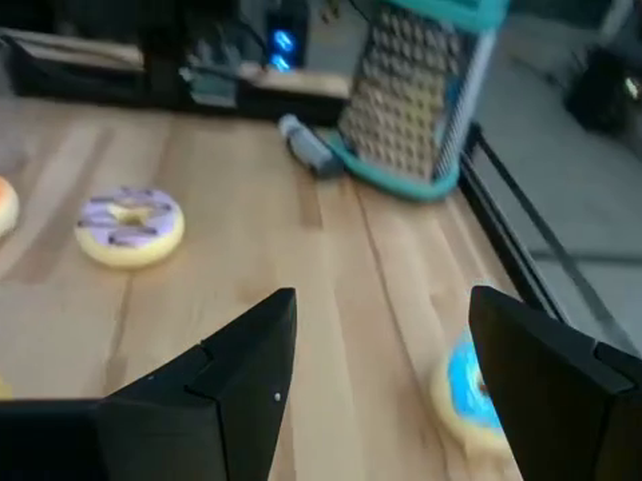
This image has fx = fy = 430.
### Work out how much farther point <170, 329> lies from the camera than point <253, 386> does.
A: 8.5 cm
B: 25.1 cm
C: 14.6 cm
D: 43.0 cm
B

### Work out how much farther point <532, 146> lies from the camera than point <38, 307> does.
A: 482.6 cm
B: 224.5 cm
B

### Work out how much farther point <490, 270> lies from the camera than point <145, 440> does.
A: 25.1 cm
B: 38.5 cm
B

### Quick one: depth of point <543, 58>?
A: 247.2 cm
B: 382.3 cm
B

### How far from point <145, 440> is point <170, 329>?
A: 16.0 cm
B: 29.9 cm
B

